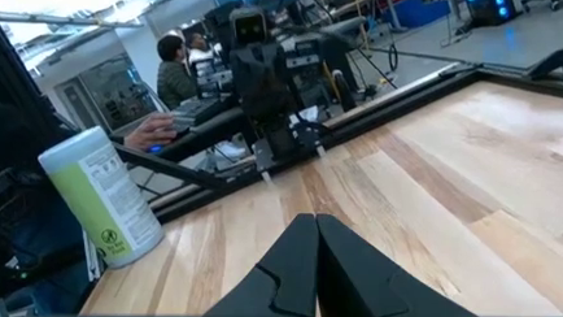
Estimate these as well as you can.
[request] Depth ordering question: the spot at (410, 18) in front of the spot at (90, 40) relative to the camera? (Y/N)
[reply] N
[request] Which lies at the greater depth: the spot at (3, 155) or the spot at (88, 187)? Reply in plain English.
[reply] Looks like the spot at (3, 155).
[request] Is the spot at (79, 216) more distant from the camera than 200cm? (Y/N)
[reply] N
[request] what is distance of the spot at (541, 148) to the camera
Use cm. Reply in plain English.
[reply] Around 46.7cm.
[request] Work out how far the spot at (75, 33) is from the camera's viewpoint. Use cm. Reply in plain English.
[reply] Around 464.9cm.
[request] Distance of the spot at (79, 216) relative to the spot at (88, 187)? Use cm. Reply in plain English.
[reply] They're about 5.8cm apart.
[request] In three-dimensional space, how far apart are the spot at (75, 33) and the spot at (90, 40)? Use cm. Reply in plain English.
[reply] Just about 16.3cm.
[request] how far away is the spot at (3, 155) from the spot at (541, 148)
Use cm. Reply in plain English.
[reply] It's about 86.3cm.
